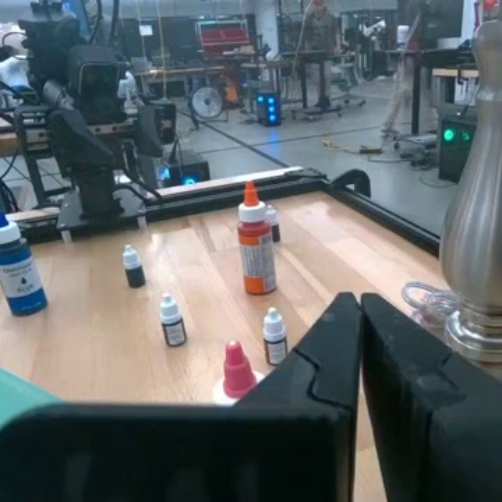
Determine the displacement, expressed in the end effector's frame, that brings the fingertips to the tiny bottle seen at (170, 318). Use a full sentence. The fingertips will meet the tiny bottle seen at (170, 318) after a gripper-frame move of 13.6 cm left, 14.3 cm down and 25.8 cm forward.
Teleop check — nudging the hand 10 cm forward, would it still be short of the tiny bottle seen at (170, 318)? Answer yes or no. Yes
